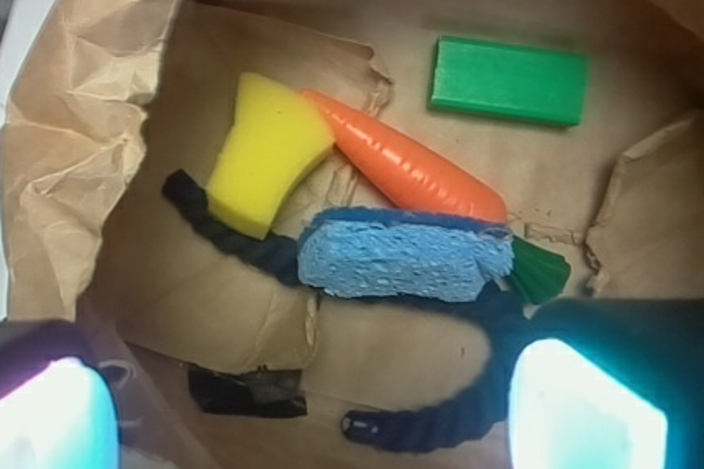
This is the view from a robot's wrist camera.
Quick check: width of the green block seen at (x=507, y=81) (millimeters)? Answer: 31 mm.
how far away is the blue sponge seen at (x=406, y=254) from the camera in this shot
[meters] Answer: 0.184 m.
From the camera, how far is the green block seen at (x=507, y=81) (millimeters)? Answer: 220 mm.
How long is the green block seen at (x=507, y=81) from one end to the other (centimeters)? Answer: 6.3 cm.
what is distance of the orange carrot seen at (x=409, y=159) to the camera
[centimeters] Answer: 21.2 cm.
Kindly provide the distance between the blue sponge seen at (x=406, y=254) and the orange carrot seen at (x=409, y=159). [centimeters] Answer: 4.4 cm.
